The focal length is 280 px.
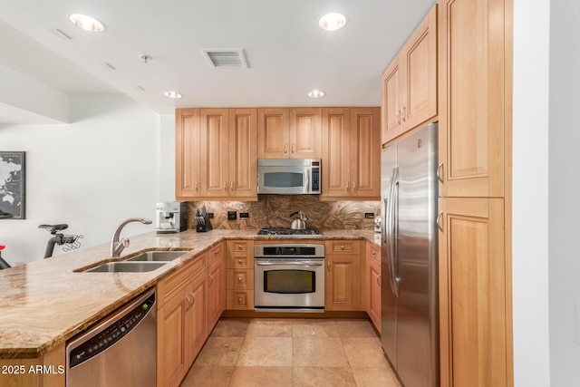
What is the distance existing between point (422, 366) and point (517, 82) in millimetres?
1481

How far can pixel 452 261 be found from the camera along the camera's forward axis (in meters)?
1.35

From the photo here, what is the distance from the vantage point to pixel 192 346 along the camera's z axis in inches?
81.7

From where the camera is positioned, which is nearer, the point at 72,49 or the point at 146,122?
the point at 72,49

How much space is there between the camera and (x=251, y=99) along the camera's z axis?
3.09 meters

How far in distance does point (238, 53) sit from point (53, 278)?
1799 millimetres

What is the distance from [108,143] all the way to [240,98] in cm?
205

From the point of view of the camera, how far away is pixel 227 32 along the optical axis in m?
1.81

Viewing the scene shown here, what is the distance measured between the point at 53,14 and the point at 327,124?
8.27 ft

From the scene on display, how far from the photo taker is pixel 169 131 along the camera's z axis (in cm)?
371

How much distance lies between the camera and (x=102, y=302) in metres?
1.13

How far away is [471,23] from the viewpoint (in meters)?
1.19

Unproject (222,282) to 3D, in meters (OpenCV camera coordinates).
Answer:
(-0.71, 0.94, 2.98)

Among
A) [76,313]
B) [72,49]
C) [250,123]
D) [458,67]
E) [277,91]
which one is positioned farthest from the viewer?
[250,123]

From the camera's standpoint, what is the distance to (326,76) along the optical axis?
2477 millimetres

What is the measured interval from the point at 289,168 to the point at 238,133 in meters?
0.75

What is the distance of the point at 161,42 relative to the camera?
1926 mm

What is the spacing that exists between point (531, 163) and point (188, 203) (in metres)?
3.51

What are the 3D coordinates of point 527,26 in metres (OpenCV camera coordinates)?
(0.74, -0.52, 0.88)

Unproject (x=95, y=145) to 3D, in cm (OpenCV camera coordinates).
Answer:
(-260, -64, 377)

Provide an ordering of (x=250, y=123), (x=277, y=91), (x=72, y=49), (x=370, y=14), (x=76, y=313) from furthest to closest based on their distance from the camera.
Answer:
1. (x=250, y=123)
2. (x=277, y=91)
3. (x=72, y=49)
4. (x=370, y=14)
5. (x=76, y=313)

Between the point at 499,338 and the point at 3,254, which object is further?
the point at 3,254

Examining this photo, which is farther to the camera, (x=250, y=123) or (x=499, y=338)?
(x=250, y=123)
